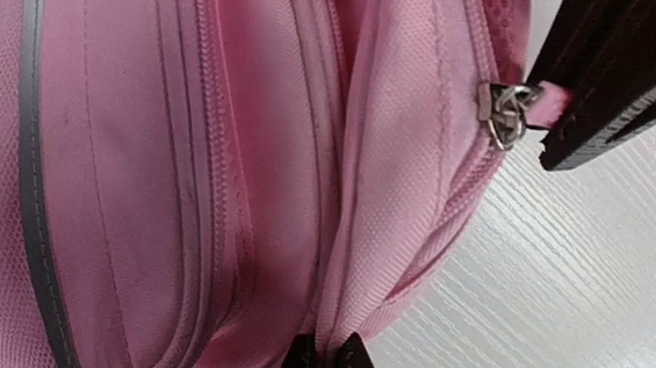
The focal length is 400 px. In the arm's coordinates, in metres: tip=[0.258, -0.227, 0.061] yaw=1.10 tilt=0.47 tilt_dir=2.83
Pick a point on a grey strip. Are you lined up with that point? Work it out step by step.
Grey strip: at (34, 164)
Where the gripper would land: (332, 346)
Gap right in the picture ≈ -0.096 m
Gap up in the picture ≈ 0.047 m
Picture right, in the arm's axes = (cos(yaw), sin(yaw)) = (cos(1.10), sin(1.10)) = (0.454, 0.891)
Picture up, in the arm's axes = (-sin(yaw), cos(yaw)) = (-0.891, 0.454)
Move = gap right × picture right + gap up × picture up = -0.096 × (0.454, 0.891) + 0.047 × (-0.891, 0.454) = (-0.085, -0.064) m
Target = tip + move = (0.258, -0.227) + (-0.085, -0.064) = (0.173, -0.291) m
Distance to move = √((-0.085)² + (-0.064)²) = 0.106 m
Lined up (within 0.02 m)? 0.106 ≥ 0.02, so no
